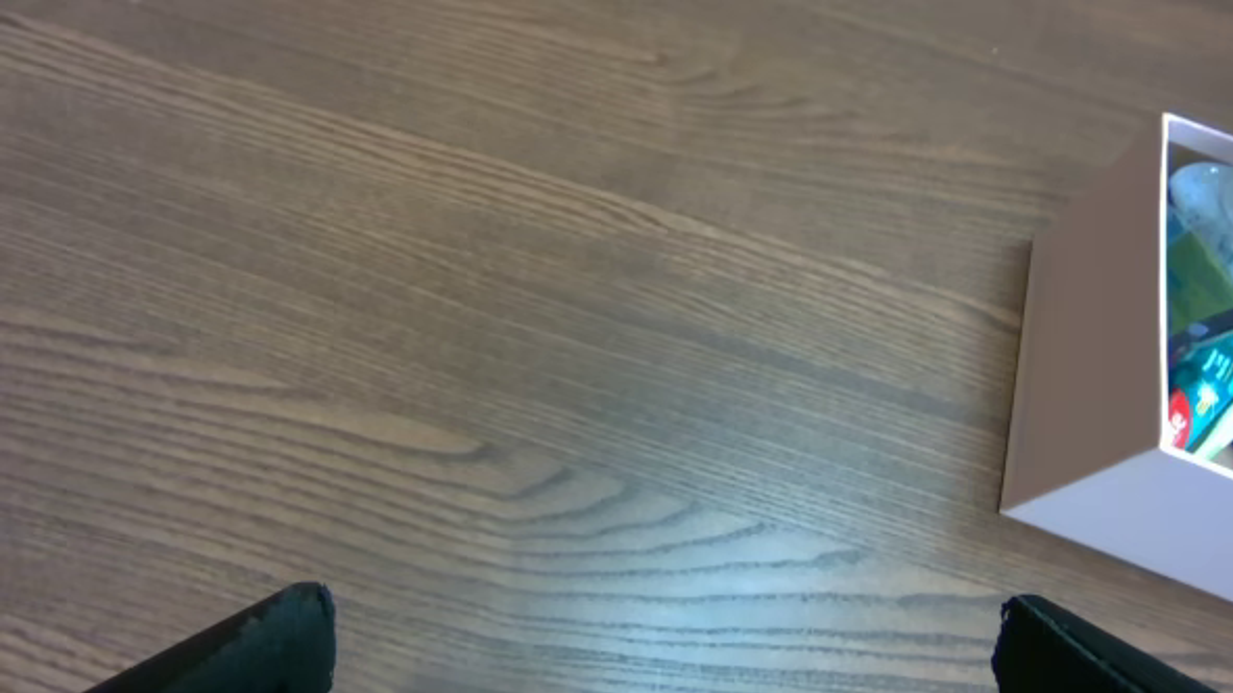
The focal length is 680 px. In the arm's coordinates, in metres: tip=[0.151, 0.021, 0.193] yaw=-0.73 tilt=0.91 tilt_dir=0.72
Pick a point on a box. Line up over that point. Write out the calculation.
Box: pixel (1110, 489)
Where the gripper would land: (587, 671)
Gap right in the image ~ 0.206 m
Gap up in the image ~ 0.068 m
Image right, in the arm's axes = (cos(yaw), sin(yaw)) = (cos(-0.73), sin(-0.73)) = (0.745, -0.667)
Image up, in the arm's axes = (-sin(yaw), cos(yaw)) = (0.667, 0.745)
Move = gap right * image right + gap up * image up = 0.206 * (0.745, -0.667) + 0.068 * (0.667, 0.745) = (0.199, -0.087) m
Target = tip + move = (0.151, 0.021) + (0.199, -0.087) = (0.350, -0.066) m
Length of the move = sqrt(0.199**2 + (-0.087)**2) = 0.217 m
Lined up before moving (within 0.02 m)? 0.217 >= 0.02, so no
